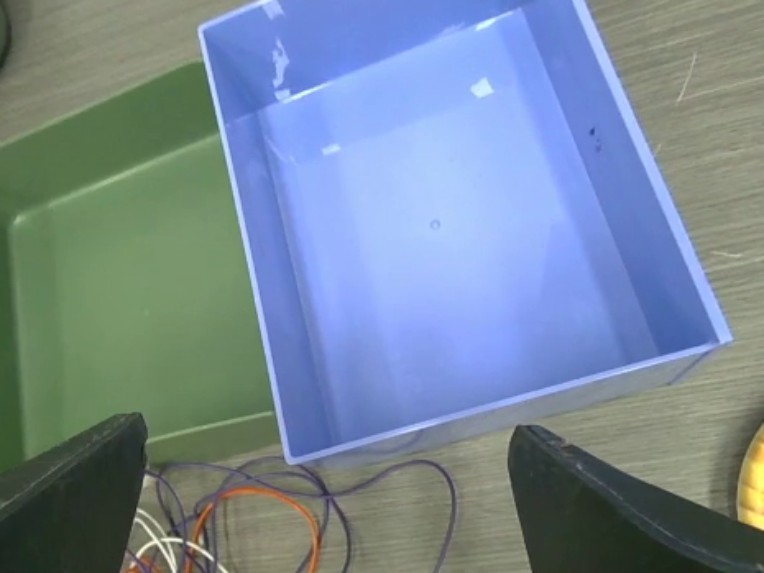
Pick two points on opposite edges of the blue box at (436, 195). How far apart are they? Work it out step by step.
Actual size ≈ 16.5 cm
Endpoints: (246, 243), (646, 143)
Size in pixels = √((646 - 246)² + (243 - 143)²) = 412 px
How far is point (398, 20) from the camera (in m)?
0.34
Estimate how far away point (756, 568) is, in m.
0.07
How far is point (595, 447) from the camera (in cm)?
29.1
